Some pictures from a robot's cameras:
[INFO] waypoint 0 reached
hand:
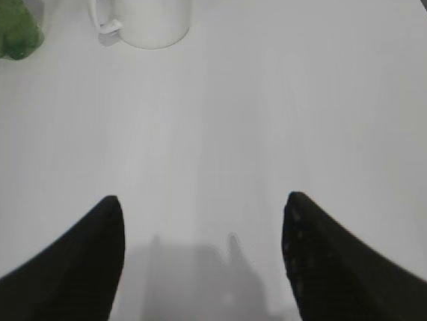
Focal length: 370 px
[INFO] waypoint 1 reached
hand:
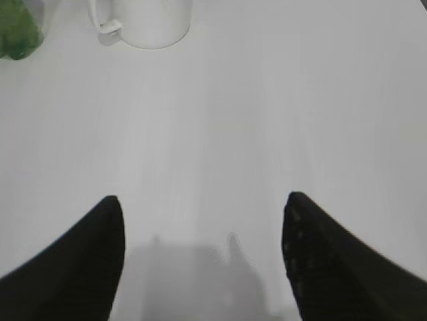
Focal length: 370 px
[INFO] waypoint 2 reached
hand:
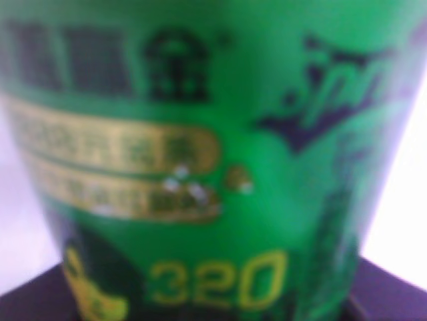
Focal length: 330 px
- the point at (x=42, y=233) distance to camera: 25 cm
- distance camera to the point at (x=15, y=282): 23 cm
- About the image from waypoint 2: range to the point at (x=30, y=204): 24 cm
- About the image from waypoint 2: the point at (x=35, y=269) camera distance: 25 cm
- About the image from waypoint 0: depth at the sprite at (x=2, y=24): 36 cm
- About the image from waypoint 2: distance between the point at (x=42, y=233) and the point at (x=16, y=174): 5 cm
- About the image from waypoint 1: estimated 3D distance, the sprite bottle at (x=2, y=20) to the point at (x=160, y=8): 16 cm
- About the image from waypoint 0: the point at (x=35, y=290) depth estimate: 7 cm
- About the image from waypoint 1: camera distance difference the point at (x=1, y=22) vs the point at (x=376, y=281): 29 cm
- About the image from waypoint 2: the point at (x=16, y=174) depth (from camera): 23 cm
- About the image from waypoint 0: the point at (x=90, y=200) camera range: 30 cm
